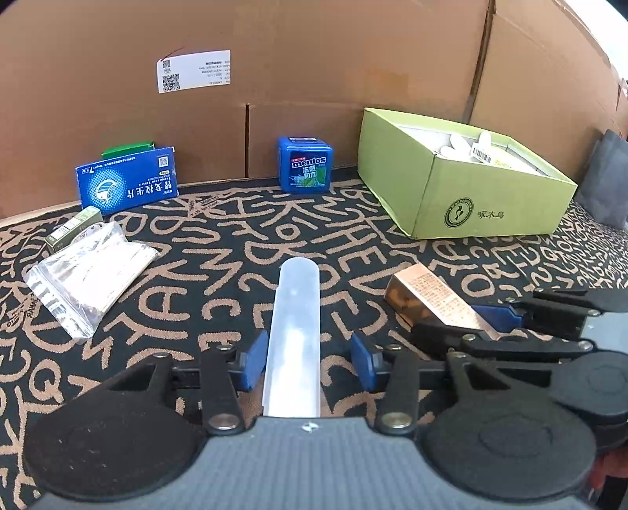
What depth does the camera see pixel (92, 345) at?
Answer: 14.0 cm.
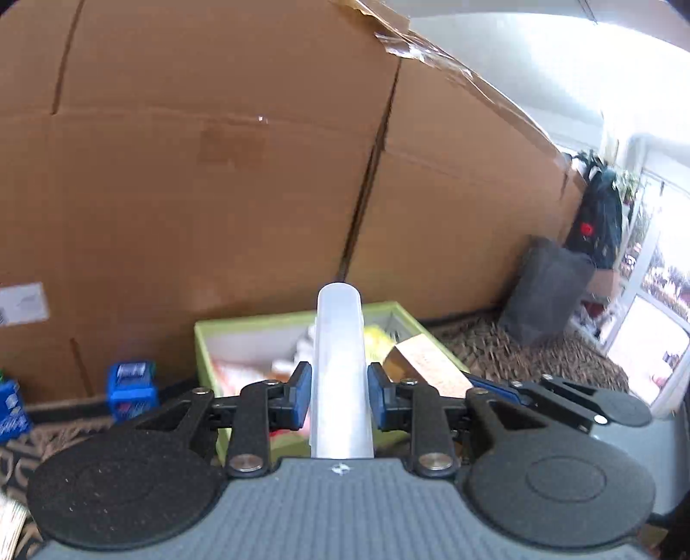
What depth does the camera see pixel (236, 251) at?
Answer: 31.8 cm.
